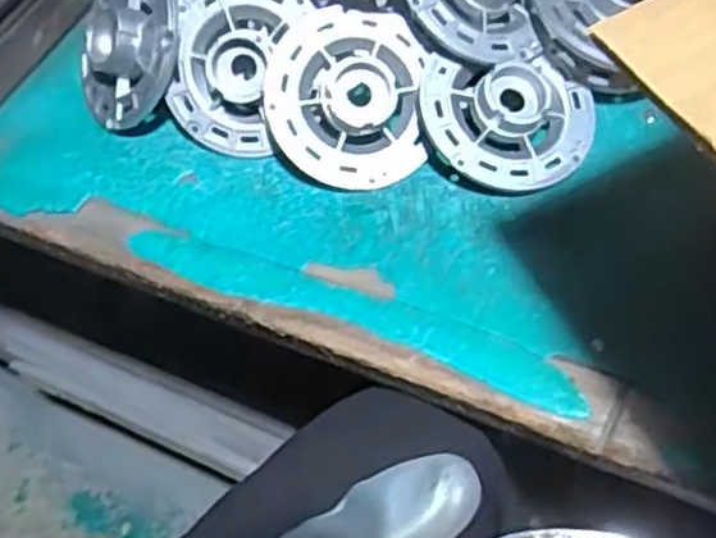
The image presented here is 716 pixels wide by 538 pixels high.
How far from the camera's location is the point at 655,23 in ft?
0.926

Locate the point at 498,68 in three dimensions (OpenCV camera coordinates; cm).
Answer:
(8.5, -12.2, 51.0)

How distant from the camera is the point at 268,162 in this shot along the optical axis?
54.6 cm

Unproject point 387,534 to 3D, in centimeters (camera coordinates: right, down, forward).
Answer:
(0.8, 7.5, 24.1)

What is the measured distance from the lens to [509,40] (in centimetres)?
51.6

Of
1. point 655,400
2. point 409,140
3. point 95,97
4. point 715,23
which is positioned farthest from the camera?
point 95,97

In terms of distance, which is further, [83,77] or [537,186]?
[83,77]

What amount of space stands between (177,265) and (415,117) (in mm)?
171

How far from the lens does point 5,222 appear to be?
0.560m

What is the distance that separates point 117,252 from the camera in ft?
1.739

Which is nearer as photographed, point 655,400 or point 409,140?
point 655,400

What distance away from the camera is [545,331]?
1.501ft

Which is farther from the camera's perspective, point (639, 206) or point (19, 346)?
point (19, 346)

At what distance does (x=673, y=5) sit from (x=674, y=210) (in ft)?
0.719

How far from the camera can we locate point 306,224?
51.7 cm

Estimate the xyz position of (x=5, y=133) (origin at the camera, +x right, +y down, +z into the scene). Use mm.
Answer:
(-242, -93, 591)

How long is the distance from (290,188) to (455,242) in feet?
0.364

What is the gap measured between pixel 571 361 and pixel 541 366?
0.017 meters

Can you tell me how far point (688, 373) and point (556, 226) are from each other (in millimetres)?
113

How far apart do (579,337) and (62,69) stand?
0.414 meters

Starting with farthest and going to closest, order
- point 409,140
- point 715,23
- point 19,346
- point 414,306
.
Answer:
point 19,346, point 409,140, point 414,306, point 715,23

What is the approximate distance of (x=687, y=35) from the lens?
0.276 metres

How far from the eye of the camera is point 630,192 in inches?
19.78
